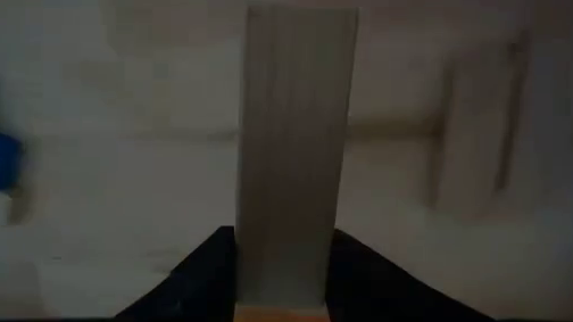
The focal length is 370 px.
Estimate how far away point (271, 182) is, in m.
0.09
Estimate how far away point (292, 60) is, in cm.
8.4
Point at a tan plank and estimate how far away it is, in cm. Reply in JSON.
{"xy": [300, 39], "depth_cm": 8.3}
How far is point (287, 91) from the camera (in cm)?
8.5
